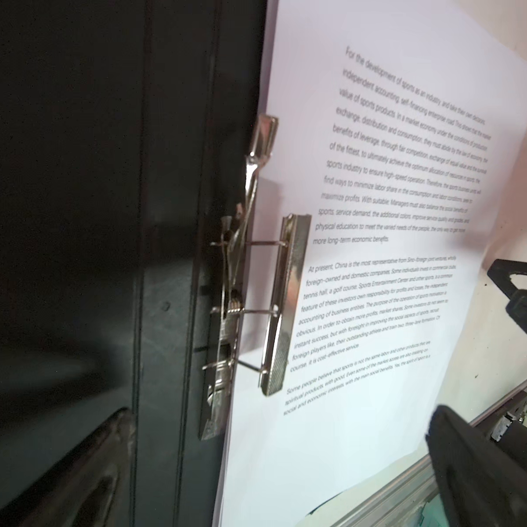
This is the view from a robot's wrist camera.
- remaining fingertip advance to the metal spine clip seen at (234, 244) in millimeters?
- 38 mm
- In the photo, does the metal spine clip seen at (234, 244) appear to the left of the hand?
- yes
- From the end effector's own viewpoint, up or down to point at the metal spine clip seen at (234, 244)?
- up
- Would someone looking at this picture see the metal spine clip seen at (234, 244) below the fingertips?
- no
